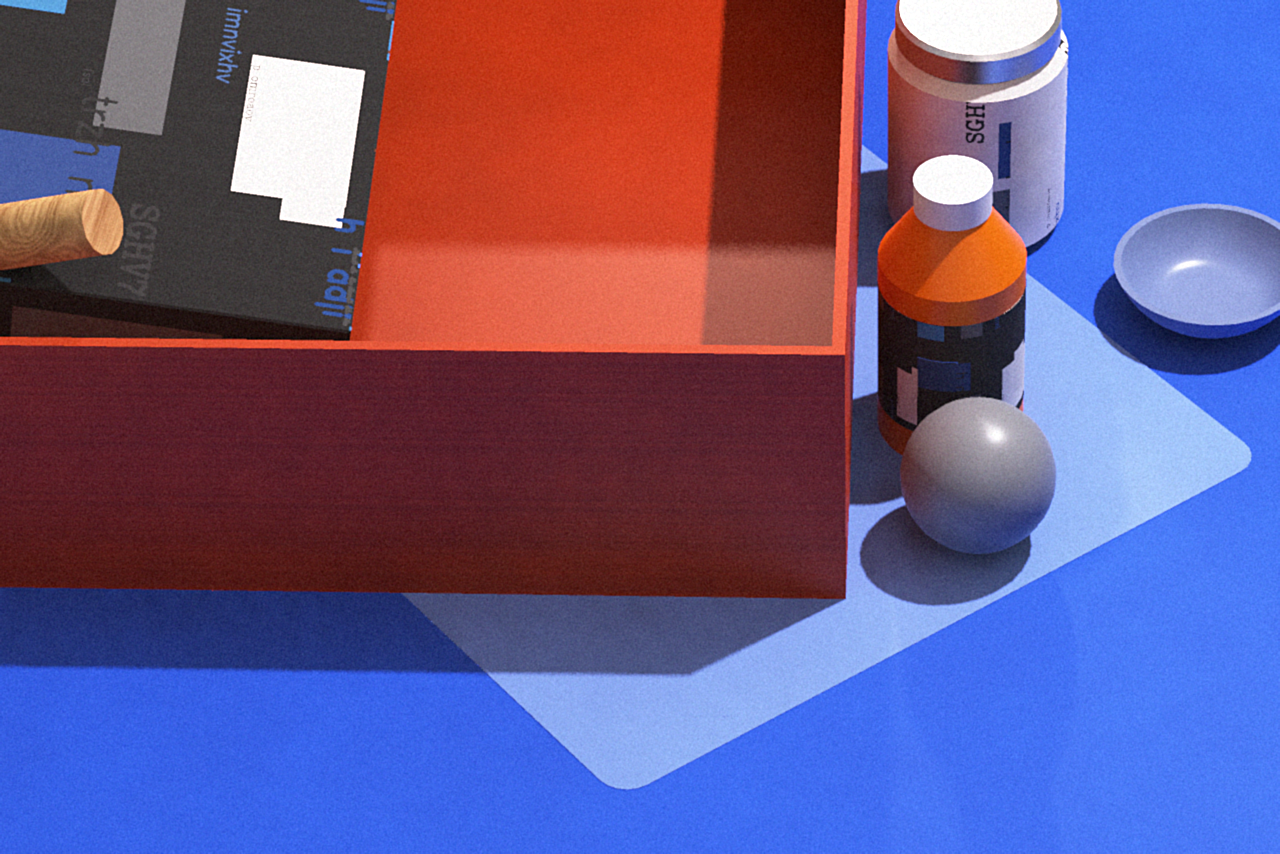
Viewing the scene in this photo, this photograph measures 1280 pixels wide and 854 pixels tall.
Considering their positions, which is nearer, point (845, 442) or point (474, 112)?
point (845, 442)

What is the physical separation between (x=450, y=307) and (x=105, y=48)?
0.582 ft

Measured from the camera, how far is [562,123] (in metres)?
2.319

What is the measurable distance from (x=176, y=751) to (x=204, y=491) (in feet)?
0.334

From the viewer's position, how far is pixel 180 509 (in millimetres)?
2080

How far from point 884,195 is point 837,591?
0.249m

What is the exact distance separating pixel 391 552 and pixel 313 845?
0.456ft

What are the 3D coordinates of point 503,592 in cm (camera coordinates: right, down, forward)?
(-5.2, 6.3, 209.9)

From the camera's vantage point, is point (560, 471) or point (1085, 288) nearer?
point (560, 471)

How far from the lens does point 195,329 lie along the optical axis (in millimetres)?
2084

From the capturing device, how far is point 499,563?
6.856 feet

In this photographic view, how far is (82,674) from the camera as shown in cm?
207.3

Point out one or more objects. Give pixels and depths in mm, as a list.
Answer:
- jar [981, 102]: 2188 mm
- ball [978, 475]: 2070 mm

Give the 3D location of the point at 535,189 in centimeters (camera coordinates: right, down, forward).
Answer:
(-4.3, -9.8, 228.5)

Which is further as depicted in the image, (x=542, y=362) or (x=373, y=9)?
(x=373, y=9)

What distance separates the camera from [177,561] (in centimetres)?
209.8

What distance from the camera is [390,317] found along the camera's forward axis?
2.224 meters

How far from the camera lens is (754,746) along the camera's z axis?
203.3cm
